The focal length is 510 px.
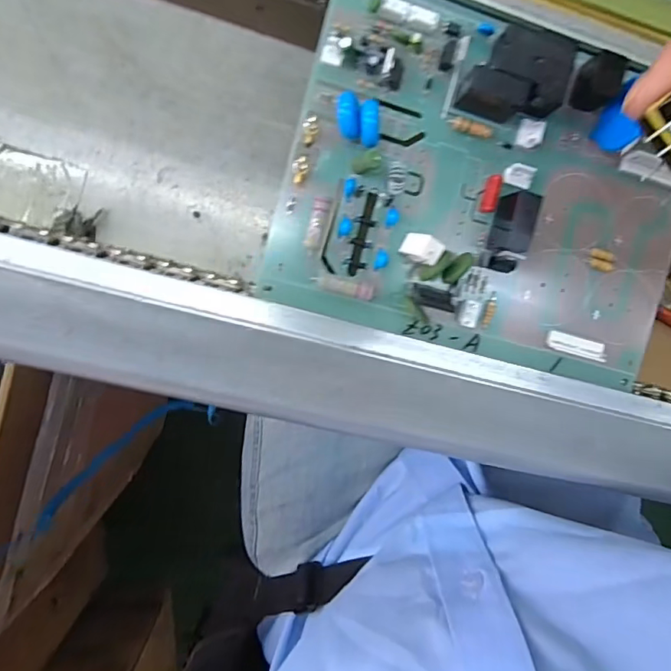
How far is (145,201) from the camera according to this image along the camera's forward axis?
12.28 inches

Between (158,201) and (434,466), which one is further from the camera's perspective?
(434,466)

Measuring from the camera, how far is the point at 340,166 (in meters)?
0.216

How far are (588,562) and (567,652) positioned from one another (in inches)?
1.62

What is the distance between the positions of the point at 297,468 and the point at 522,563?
0.605 feet

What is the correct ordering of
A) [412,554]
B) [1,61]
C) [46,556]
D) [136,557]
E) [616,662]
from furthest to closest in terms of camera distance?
[136,557] > [46,556] > [1,61] > [412,554] > [616,662]

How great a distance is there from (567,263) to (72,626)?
0.997m

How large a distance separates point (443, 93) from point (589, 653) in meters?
0.237

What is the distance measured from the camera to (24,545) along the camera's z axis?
1.636 feet

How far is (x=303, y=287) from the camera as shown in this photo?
22.0 cm

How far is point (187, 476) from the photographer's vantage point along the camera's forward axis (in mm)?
1073

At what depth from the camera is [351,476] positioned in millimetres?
376

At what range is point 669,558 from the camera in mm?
208

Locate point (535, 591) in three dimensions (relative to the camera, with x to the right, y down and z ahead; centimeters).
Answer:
(9.0, 11.3, 22.2)

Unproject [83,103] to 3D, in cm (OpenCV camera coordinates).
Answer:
(-14.4, -13.6, 30.5)

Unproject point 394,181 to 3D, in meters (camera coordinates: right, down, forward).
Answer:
(0.025, -0.064, 0.205)

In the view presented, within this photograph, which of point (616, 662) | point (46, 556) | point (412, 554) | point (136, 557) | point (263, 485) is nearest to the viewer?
point (616, 662)

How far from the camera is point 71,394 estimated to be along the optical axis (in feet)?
1.674

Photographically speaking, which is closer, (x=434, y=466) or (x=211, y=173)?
(x=211, y=173)

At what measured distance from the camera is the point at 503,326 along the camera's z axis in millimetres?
228

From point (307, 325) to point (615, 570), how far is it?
0.170 metres

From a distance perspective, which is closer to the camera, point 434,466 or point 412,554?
point 412,554

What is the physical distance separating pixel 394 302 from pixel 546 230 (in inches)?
3.10
